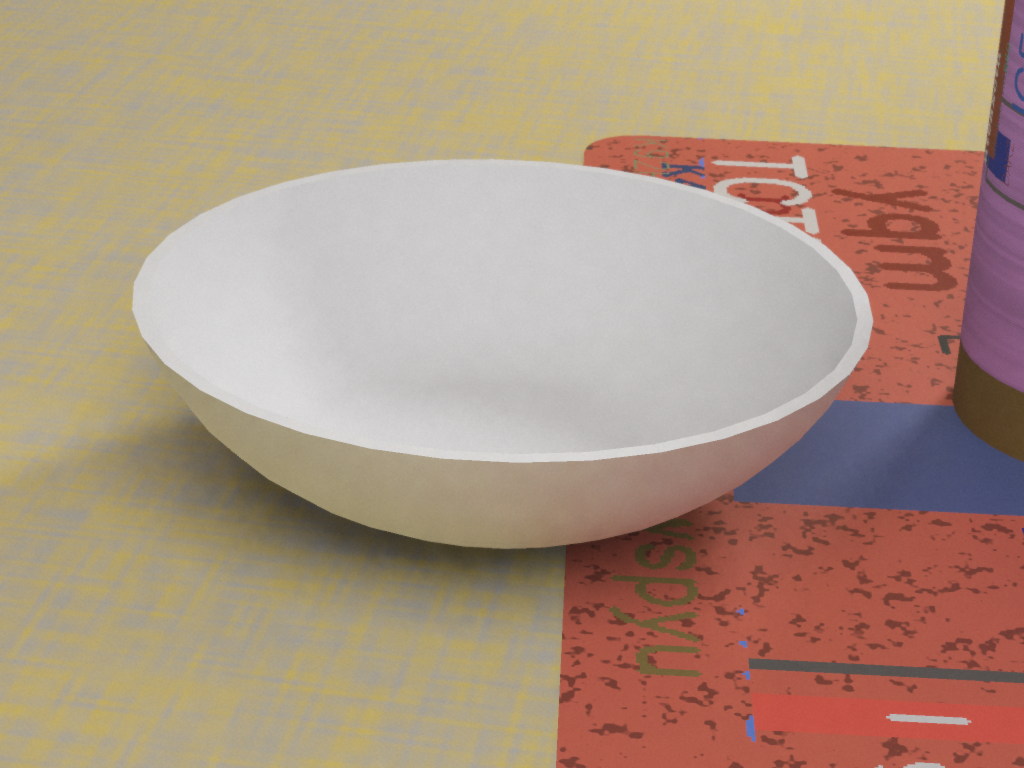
Query: How far do you reckon pixel 637,325 is from the bowl at 501,344?
Result: About 3.0 cm, straight-line.
Query: Quick one: depth of pixel 461,50?
Result: Pixel 461,50 sits about 69.1 cm away.
Query: need distance pixel 804,275 to pixel 461,50
Result: 25.7 cm
